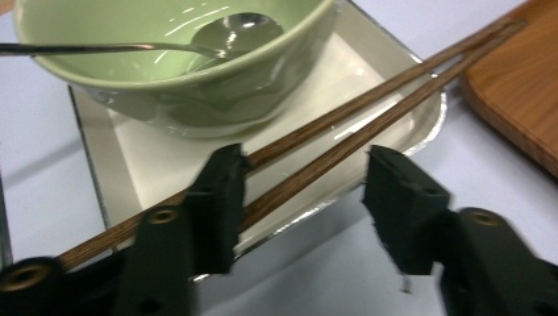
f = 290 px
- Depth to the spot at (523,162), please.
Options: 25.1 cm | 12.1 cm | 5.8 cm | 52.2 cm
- 12.1 cm
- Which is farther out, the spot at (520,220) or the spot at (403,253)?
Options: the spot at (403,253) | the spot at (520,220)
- the spot at (520,220)
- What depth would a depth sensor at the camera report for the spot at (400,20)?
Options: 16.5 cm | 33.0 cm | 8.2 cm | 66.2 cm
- 16.5 cm
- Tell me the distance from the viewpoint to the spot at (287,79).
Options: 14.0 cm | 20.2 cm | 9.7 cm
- 9.7 cm
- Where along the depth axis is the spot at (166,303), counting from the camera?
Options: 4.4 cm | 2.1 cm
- 4.4 cm
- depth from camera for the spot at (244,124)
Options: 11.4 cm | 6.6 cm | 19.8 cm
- 11.4 cm
